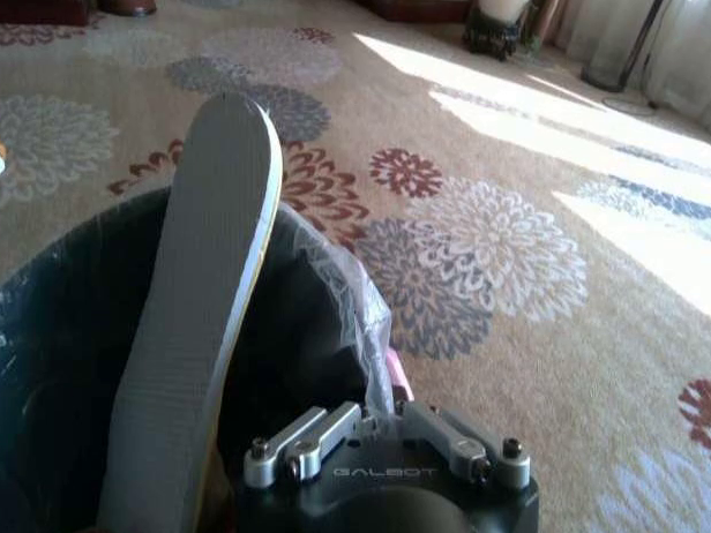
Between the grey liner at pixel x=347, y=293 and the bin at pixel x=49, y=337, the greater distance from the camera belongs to the bin.
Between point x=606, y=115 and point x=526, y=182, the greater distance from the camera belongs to point x=606, y=115.
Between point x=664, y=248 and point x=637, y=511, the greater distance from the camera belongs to point x=664, y=248.
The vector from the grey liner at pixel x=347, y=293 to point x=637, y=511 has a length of 59.9 centimeters.
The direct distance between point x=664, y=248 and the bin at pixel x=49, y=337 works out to 127.3 centimeters.
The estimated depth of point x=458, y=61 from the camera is 186.6 centimeters.
